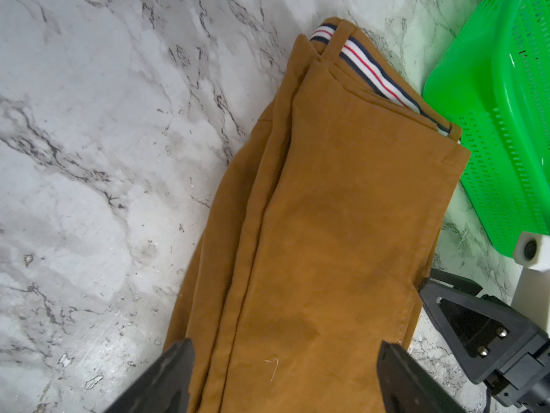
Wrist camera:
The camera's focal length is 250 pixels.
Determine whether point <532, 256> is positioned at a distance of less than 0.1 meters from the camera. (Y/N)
N

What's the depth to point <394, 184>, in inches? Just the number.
8.7

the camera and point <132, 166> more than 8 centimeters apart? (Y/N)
Y

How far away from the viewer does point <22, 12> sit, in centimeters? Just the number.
14.9

